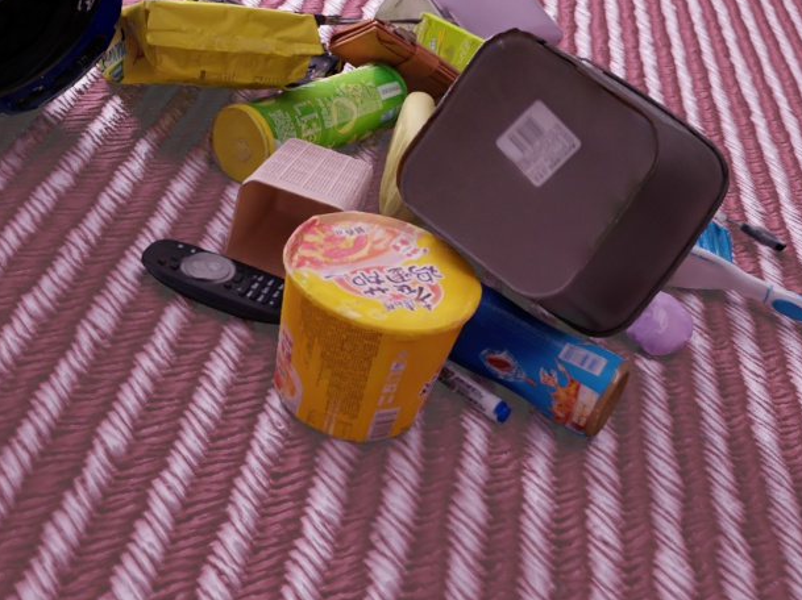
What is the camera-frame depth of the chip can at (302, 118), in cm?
113.9
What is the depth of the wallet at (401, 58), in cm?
123.7
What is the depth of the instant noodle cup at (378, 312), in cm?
83.7
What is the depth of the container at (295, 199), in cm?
97.1
